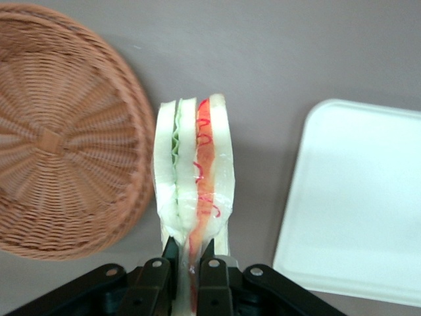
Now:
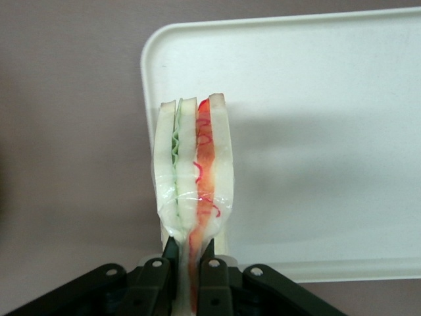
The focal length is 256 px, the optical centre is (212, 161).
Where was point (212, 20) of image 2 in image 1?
[359, 101]
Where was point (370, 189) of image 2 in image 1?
out of view
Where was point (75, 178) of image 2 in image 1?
hidden
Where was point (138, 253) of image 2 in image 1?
[249, 252]
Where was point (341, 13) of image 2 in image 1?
out of view
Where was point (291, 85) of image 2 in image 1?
[400, 154]
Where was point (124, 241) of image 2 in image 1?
[241, 241]
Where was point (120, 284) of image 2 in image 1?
on the gripper
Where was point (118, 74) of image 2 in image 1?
[283, 121]
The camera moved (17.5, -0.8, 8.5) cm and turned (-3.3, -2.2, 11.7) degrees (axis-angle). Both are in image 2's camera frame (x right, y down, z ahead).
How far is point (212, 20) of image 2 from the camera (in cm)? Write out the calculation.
Match in image 1: (359, 101)
Lens distortion: small
Without the rotation = (359, 101) rotated by (3.3, 2.2, -11.7) degrees = (358, 53)
Parallax in x = 358 - 212 = 146 px
Pixels from centre = 358 - 212 = 146 px
Depth = (focal length × move right - pixels from centre × move ahead) / parallax = (256 × 17.5 - 146 × 8.5) / 146 = (4480 - 1241) / 146 = 3239 / 146 = 22.2 cm
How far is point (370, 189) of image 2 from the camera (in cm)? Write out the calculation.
Match in image 1: out of view, so can't triangulate
Depth ≈ 26.1 cm
